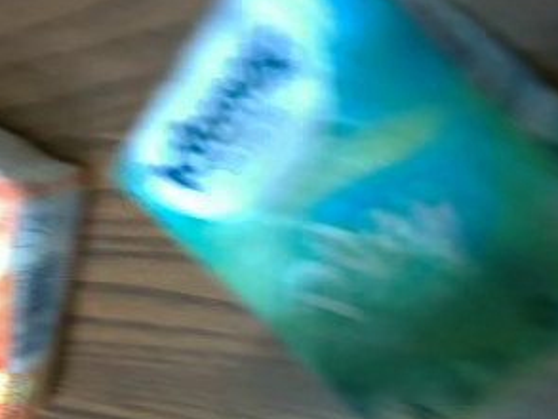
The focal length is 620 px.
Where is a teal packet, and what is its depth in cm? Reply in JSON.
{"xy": [362, 162], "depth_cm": 8.8}
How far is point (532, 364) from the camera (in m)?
0.088
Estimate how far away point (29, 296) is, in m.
0.137
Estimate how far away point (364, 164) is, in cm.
8.8
